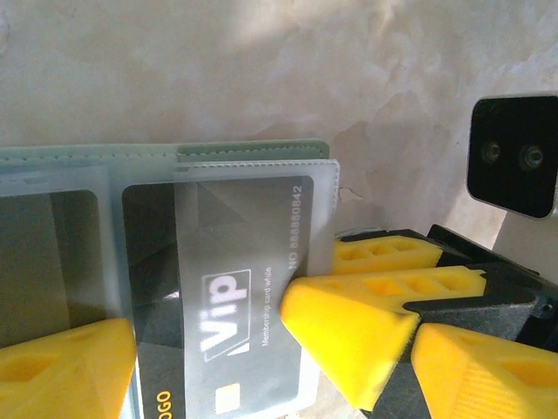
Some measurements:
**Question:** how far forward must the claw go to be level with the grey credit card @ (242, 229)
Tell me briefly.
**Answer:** Around 1.7 centimeters to go.

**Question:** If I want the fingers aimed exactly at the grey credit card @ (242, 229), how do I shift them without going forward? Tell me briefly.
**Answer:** Correction is 1.0 centimeters left and 2.4 centimeters up.

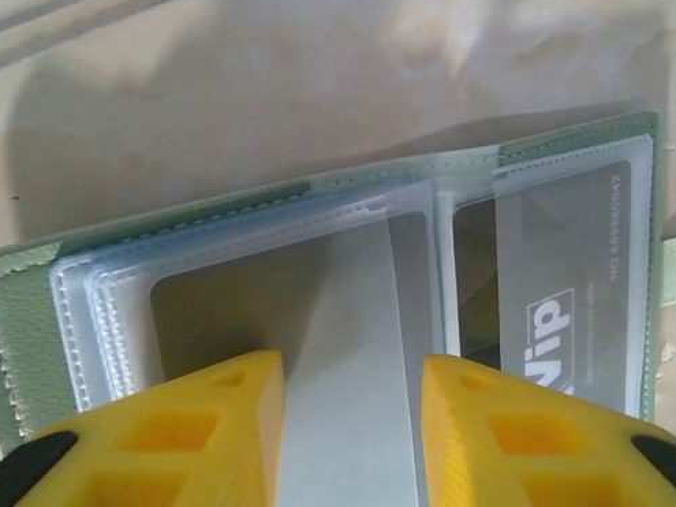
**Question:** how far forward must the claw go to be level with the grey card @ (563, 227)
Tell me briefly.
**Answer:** Around 3.7 centimeters to go.

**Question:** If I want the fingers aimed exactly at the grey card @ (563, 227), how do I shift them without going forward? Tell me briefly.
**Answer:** Correction is 4.8 centimeters right and 0.9 centimeters up.

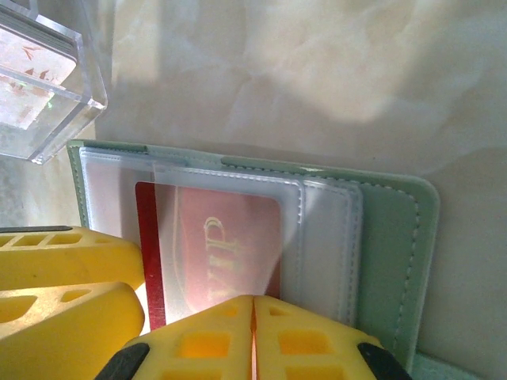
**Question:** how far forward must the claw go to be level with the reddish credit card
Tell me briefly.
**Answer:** Around 1.2 centimeters to go.

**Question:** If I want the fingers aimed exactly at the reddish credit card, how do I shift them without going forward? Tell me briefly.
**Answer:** Correction is 1.4 centimeters left and 1.6 centimeters up.

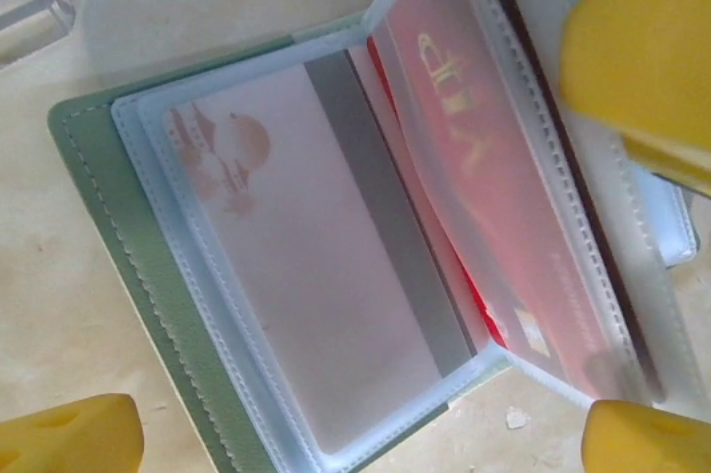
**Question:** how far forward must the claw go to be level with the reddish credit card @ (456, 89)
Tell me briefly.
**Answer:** Around 3.2 centimeters to go.

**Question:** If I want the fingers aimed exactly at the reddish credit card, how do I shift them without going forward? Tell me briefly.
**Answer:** Correction is 1.8 centimeters right and 5.3 centimeters up.

